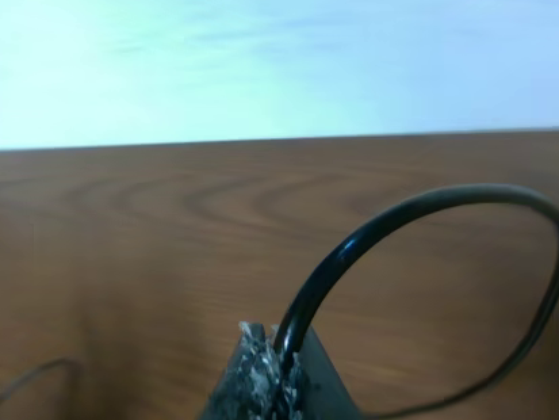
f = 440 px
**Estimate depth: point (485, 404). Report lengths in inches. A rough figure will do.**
11 inches

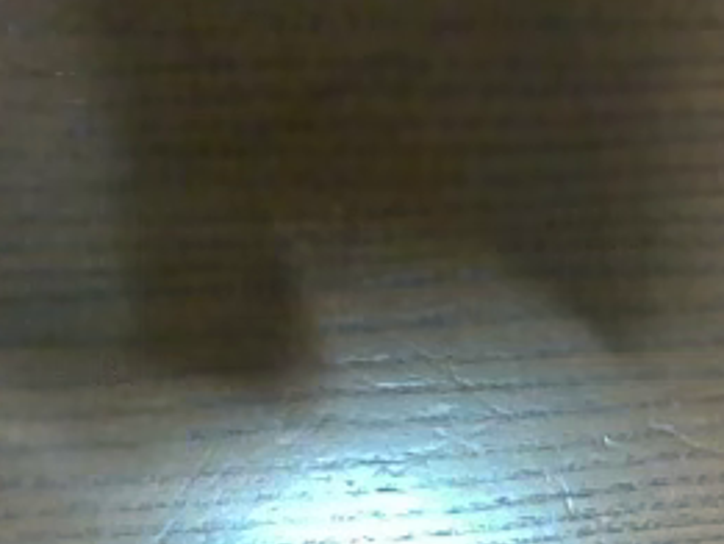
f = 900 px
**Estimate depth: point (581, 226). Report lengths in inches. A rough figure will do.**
5 inches

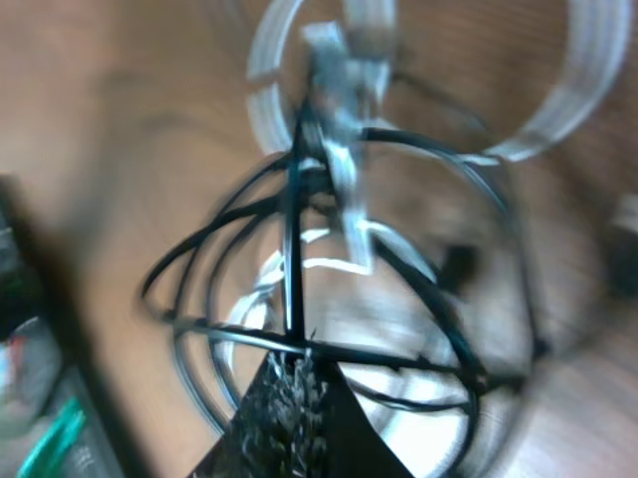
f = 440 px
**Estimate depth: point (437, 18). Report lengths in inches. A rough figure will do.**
7 inches

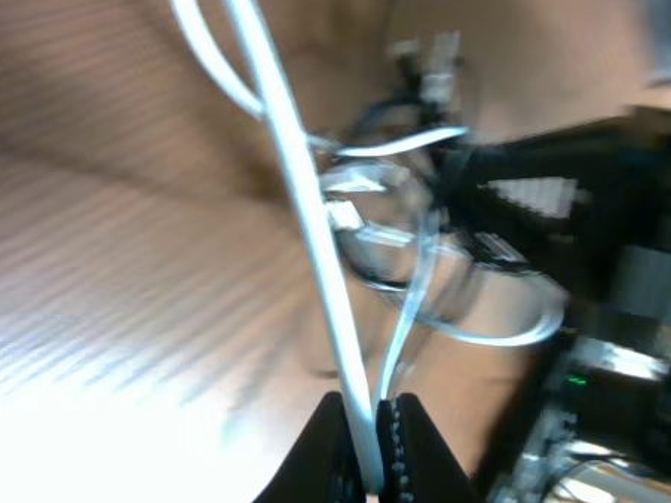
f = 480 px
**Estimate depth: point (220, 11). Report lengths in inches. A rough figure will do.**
8 inches

